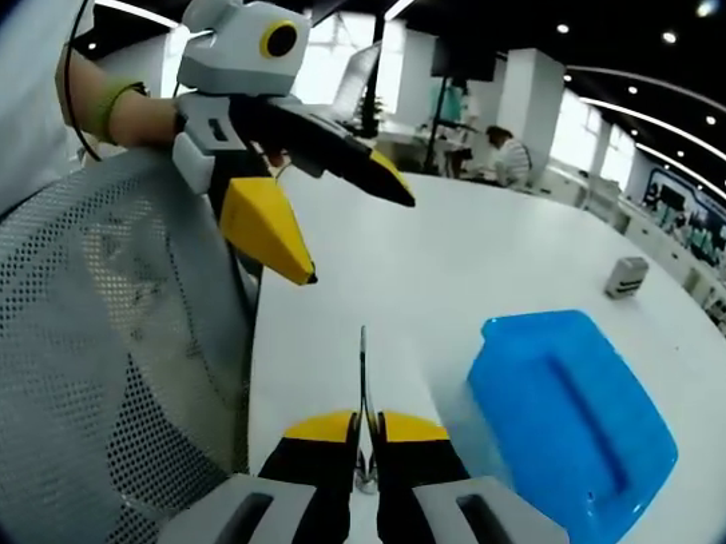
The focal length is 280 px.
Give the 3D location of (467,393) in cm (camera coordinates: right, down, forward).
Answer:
(7.5, 8.8, 18.1)

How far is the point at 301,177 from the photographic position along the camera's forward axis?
1.861 feet

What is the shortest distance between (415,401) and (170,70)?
15.870 ft

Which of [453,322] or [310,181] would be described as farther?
[310,181]

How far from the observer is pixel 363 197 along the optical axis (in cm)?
49.6

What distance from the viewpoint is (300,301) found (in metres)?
0.244

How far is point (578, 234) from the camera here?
559mm

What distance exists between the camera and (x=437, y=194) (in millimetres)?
582

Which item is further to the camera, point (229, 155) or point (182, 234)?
point (182, 234)

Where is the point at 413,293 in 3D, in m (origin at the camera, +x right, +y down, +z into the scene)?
(0.050, 0.021, 0.275)

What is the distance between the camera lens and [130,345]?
108mm

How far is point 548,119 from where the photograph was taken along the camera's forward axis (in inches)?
114.01

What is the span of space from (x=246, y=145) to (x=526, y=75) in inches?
165.85

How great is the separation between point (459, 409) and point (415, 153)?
2.677 m

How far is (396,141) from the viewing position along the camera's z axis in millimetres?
1859

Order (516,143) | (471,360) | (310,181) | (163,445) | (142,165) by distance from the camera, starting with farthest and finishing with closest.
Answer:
(516,143) > (310,181) > (471,360) > (142,165) > (163,445)

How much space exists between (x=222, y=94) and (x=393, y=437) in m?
0.188
